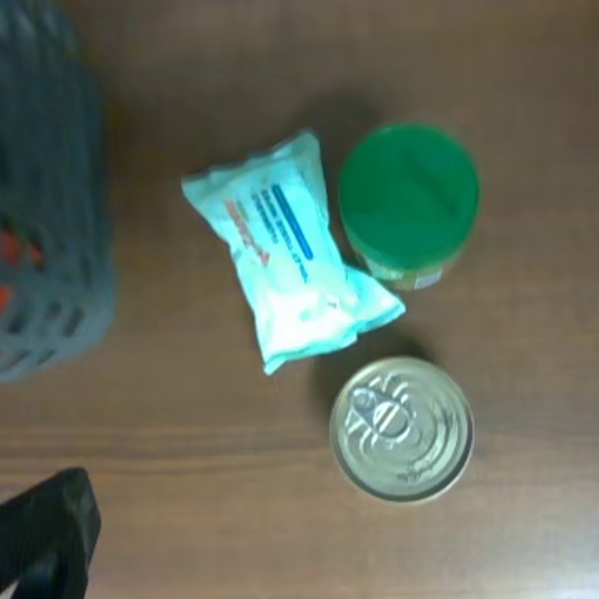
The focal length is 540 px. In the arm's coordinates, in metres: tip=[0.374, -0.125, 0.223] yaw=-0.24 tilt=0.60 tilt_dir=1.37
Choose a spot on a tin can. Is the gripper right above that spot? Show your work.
Tin can: at (401, 421)
Going straight down, the gripper lands at: (388, 427)
Gap right in the image ~ 0.008 m
Gap up in the image ~ 0.003 m
Image right, in the arm's axes = (cos(yaw), sin(yaw)) = (cos(-0.24), sin(-0.24)) = (0.971, -0.238)
Image up, in the arm's axes = (-sin(yaw), cos(yaw)) = (0.238, 0.971)
Move = gap right * image right + gap up * image up = 0.008 * (0.971, -0.238) + 0.003 * (0.238, 0.971) = (0.008, 0.001) m
Target = tip + move = (0.374, -0.125) + (0.008, 0.001) = (0.382, -0.124) m
Length of the move = sqrt(0.008**2 + 0.001**2) = 0.008 m
Lined up (within 0.02 m)? 0.008 < 0.02, so yes
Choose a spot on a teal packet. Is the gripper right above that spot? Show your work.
Teal packet: at (320, 301)
Going straight down, the gripper lands at: (388, 427)
Gap right in the image ~ -0.037 m
Gap up in the image ~ 0.068 m
Image right, in the arm's axes = (cos(yaw), sin(yaw)) = (cos(-0.24), sin(-0.24)) = (0.971, -0.238)
Image up, in the arm's axes = (-sin(yaw), cos(yaw)) = (0.238, 0.971)
Move = gap right * image right + gap up * image up = -0.037 * (0.971, -0.238) + 0.068 * (0.238, 0.971) = (-0.020, 0.075) m
Target = tip + move = (0.374, -0.125) + (-0.020, 0.075) = (0.354, -0.050) m
Length of the move = sqrt((-0.020)**2 + 0.075**2) = 0.078 m
Lined up (within 0.02 m)? 0.078 >= 0.02, so no
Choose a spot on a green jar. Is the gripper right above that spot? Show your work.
Green jar: at (408, 173)
Going straight down, the gripper lands at: (388, 427)
Gap right in the image ~ 0.010 m
Gap up in the image ~ 0.120 m
Image right, in the arm's axes = (cos(yaw), sin(yaw)) = (cos(-0.24), sin(-0.24)) = (0.971, -0.238)
Image up, in the arm's axes = (-sin(yaw), cos(yaw)) = (0.238, 0.971)
Move = gap right * image right + gap up * image up = 0.010 * (0.971, -0.238) + 0.120 * (0.238, 0.971) = (0.038, 0.114) m
Target = tip + move = (0.374, -0.125) + (0.038, 0.114) = (0.412, -0.011) m
Length of the move = sqrt(0.038**2 + 0.114**2) = 0.120 m
Lined up (within 0.02 m)? 0.120 >= 0.02, so no
